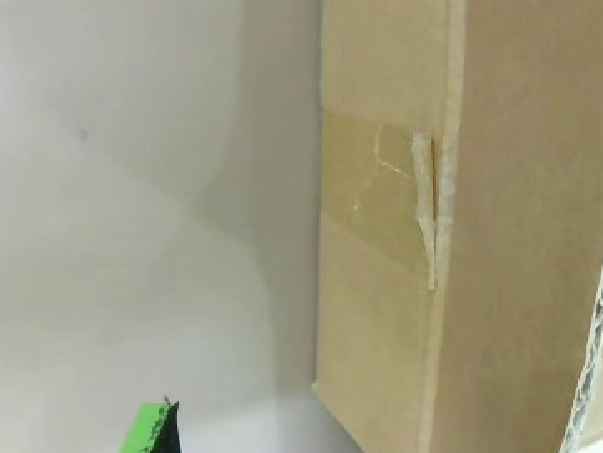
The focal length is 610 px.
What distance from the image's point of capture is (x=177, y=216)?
0.844ft

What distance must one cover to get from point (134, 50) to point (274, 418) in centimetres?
19.6

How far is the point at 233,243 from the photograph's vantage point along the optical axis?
27.1cm

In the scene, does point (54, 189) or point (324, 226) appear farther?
point (324, 226)

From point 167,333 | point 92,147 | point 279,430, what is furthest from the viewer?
point 279,430

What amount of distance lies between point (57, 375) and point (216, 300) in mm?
81

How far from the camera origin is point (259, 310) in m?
0.29

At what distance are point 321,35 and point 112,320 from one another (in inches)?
6.07

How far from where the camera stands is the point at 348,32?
22.3 cm

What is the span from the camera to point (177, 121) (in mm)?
246

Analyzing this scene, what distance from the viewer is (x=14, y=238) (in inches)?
9.06

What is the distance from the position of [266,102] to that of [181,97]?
0.124 feet

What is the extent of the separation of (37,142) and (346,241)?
5.15 inches

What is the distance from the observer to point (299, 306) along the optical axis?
0.29 meters

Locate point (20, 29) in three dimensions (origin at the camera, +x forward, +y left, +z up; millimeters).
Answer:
(209, 108, 77)

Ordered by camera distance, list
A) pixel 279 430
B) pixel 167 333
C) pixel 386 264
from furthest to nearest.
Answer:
pixel 279 430
pixel 167 333
pixel 386 264

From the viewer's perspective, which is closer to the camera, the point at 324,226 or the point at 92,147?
the point at 92,147

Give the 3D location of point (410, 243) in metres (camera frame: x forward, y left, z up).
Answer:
(0.187, -0.034, -0.005)

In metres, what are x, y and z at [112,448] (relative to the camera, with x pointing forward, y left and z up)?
(0.274, 0.093, -0.108)

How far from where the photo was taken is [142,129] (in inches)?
9.46

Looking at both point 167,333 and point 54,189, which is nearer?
point 54,189

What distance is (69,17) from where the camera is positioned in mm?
215

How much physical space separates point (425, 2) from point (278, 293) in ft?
0.54
